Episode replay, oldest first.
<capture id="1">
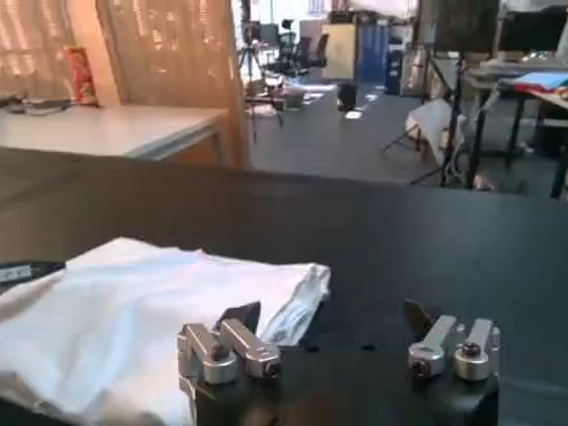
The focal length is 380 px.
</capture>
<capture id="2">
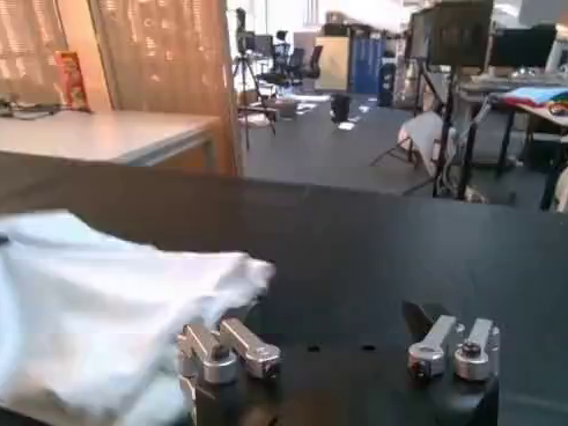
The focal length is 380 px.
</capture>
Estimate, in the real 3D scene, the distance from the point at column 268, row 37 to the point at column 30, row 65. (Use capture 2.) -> roughly 194.4 inches
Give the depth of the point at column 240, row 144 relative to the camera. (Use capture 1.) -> roughly 51.0 inches
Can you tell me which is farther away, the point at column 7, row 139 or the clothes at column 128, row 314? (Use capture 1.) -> the point at column 7, row 139
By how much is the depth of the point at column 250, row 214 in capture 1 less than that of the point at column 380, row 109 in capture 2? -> 217.6 inches
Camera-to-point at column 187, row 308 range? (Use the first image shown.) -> roughly 13.8 inches
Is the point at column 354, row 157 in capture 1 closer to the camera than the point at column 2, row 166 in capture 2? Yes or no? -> no
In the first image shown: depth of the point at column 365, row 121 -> roughly 184.7 inches
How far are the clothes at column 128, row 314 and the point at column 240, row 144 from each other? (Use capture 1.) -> roughly 39.5 inches
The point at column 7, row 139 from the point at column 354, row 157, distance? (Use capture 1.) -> roughly 108.3 inches
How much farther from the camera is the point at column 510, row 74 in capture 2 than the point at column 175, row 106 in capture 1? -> 75.3 inches
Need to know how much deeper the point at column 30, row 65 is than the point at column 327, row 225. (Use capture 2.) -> roughly 48.9 inches
